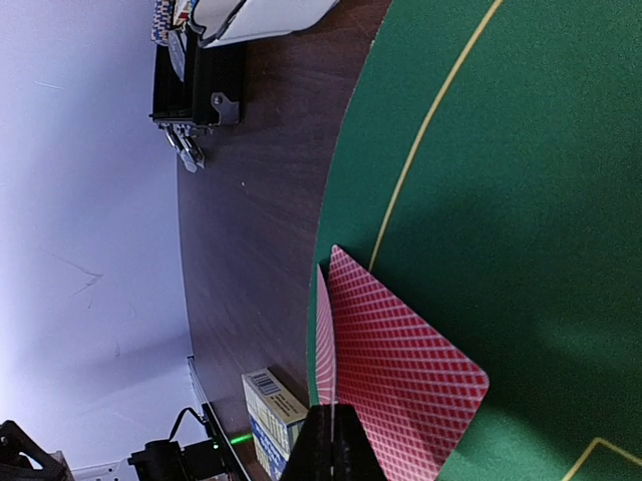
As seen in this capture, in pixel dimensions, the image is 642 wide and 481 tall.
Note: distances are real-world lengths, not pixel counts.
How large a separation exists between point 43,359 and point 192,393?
1.085ft

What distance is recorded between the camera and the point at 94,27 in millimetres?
350

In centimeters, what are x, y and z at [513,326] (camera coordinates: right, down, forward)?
(4.9, 2.3, 7.7)

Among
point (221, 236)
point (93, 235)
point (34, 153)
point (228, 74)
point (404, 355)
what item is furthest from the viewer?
point (93, 235)

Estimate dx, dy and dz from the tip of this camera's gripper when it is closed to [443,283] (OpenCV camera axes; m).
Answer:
(0.033, -0.041, 0.004)

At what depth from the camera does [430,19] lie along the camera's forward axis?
84 millimetres

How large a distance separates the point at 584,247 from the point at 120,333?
663 mm

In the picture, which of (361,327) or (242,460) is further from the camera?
(242,460)

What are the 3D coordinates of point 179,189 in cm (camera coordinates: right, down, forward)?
(-20.4, -6.7, 44.2)

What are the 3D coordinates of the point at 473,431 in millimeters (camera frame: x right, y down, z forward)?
(47, 61, 89)

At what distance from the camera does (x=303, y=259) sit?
169mm

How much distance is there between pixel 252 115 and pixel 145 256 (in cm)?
41.7

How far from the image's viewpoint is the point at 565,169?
62 mm

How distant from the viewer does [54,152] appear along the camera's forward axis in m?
0.382

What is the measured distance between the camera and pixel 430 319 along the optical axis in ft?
0.331

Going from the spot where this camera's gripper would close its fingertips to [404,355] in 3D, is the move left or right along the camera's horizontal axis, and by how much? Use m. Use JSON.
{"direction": "right", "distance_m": 0.023}

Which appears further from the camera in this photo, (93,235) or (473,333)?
(93,235)

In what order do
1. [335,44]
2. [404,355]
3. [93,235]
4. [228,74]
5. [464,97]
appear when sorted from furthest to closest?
[93,235]
[228,74]
[335,44]
[404,355]
[464,97]

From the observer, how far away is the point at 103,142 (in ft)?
1.382

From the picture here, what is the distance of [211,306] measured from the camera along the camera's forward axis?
35.9cm

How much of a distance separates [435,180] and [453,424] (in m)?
0.071

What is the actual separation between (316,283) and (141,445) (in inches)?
31.42

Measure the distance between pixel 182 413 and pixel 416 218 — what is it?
22.92 inches

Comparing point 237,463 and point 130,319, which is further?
point 130,319

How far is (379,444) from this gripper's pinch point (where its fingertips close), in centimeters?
2.9

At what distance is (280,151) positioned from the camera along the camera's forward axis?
6.94 inches

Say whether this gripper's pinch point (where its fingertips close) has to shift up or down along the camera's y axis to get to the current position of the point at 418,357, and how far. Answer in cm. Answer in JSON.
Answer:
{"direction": "up", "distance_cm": 1.9}
